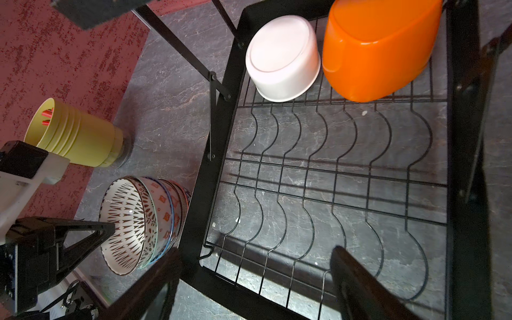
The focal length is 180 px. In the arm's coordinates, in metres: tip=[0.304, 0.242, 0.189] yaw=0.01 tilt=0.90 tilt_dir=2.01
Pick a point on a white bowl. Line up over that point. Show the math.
White bowl: at (281, 56)
Going straight down, the gripper lands at: (310, 236)
Offset right in the picture ≈ -0.002 m
Offset up in the picture ≈ 0.214 m
Picture right, in the arm's axes = (cos(yaw), sin(yaw)) = (cos(0.01), sin(0.01)) = (1.000, 0.010)
Picture up, in the arm's axes = (-sin(yaw), cos(yaw)) = (-0.010, 1.000)
Move = offset right · picture right + offset up · picture up = -0.002 · (1.000, 0.010) + 0.214 · (-0.010, 1.000) = (-0.004, 0.214) m
Target = tip + move = (0.304, 0.242) + (-0.004, 0.214) = (0.300, 0.456) m
Distance to move = √((-0.004)² + 0.214²) = 0.214 m
Lined up already (within 0.02 m)? 0.214 ≥ 0.02, so no
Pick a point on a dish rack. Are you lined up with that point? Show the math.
Dish rack: at (322, 171)
Going straight down, the gripper lands at: (310, 236)
Offset right in the picture ≈ 0.026 m
Offset up in the picture ≈ 0.075 m
Picture right, in the arm's axes = (cos(yaw), sin(yaw)) = (cos(0.01), sin(0.01)) = (1.000, 0.010)
Picture up, in the arm's axes = (-sin(yaw), cos(yaw)) = (-0.010, 1.000)
Move = offset right · picture right + offset up · picture up = 0.026 · (1.000, 0.010) + 0.075 · (-0.010, 1.000) = (0.025, 0.075) m
Target = tip + move = (0.304, 0.242) + (0.025, 0.075) = (0.329, 0.317) m
Distance to move = √(0.025² + 0.075²) = 0.079 m
Lined up (within 0.02 m)? 0.079 ≥ 0.02, so no
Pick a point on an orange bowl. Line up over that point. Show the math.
Orange bowl: at (379, 40)
Going straight down, the gripper lands at: (310, 236)
Offset right in the picture ≈ 0.097 m
Offset up in the picture ≈ 0.165 m
Picture right, in the arm's axes = (cos(yaw), sin(yaw)) = (cos(0.01), sin(0.01)) = (1.000, 0.010)
Picture up, in the arm's axes = (-sin(yaw), cos(yaw)) = (-0.010, 1.000)
Move = offset right · picture right + offset up · picture up = 0.097 · (1.000, 0.010) + 0.165 · (-0.010, 1.000) = (0.095, 0.166) m
Target = tip + move = (0.304, 0.242) + (0.095, 0.166) = (0.399, 0.408) m
Distance to move = √(0.095² + 0.166²) = 0.191 m
Lined up already (within 0.02 m)? 0.191 ≥ 0.02, so no
